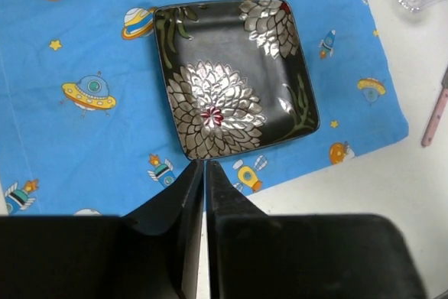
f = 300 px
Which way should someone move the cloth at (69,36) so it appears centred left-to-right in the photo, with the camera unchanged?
right
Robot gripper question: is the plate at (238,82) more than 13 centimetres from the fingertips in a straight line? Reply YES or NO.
YES
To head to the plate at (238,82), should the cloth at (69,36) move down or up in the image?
down
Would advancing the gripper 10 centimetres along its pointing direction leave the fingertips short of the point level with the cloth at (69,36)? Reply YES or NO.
YES
